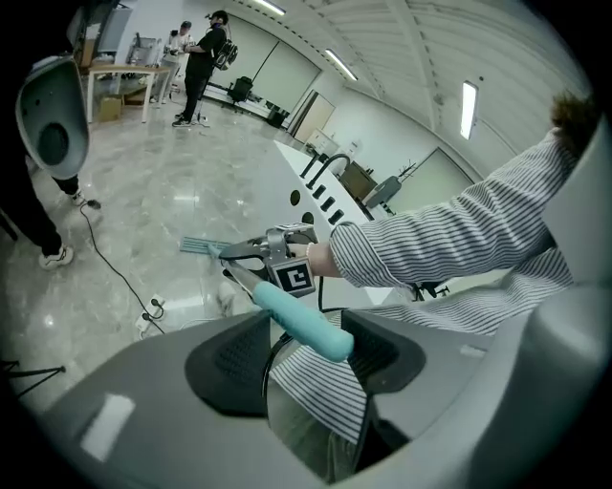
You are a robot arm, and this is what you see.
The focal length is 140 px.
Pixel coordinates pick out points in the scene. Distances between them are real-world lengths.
Give me the direct distance from the spot at x=365, y=144 to the spot at x=397, y=163. No need to be exact.
4 feet.
the depth at the spot at x=397, y=163? No need to be exact.
10 feet.
Give an estimate of the distance between the spot at x=371, y=199 and the spot at x=306, y=128. No need to be exact.
11 feet.
